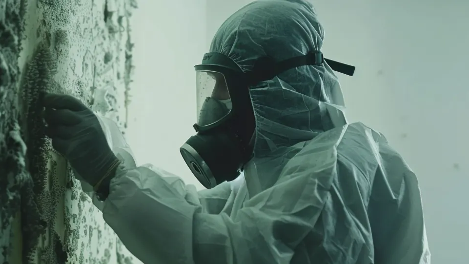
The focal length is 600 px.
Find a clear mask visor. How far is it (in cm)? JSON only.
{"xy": [212, 98], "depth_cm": 132.3}
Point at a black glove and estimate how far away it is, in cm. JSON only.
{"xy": [80, 140], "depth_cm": 103.8}
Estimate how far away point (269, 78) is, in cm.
124.5
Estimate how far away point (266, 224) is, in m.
0.989
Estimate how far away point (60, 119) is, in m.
1.038
